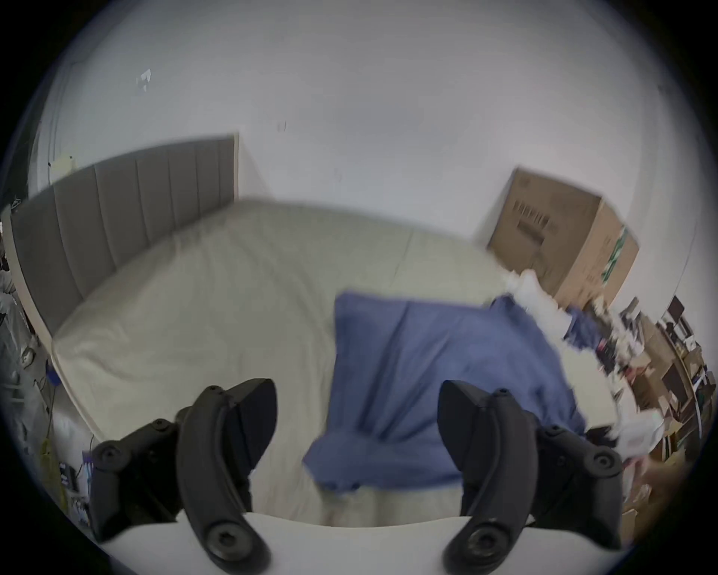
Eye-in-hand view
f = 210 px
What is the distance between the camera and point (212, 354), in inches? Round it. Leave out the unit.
11
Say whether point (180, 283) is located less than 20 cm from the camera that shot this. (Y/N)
N.
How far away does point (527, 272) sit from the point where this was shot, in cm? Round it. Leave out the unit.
69
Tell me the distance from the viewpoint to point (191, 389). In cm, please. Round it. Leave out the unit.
23
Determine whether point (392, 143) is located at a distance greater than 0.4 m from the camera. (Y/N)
Y.
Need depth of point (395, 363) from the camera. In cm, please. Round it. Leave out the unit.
34
